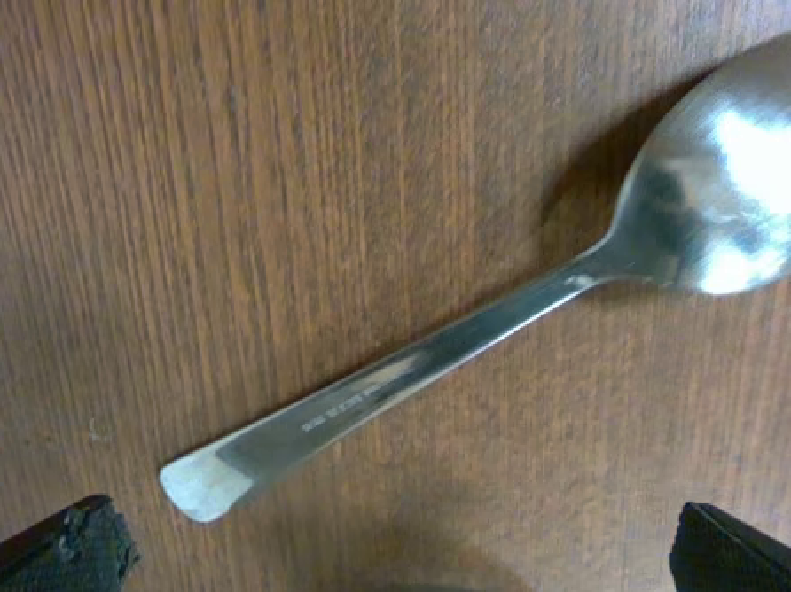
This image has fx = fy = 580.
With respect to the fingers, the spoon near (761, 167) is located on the right.
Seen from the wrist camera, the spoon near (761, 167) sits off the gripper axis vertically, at 2.0 inches up.
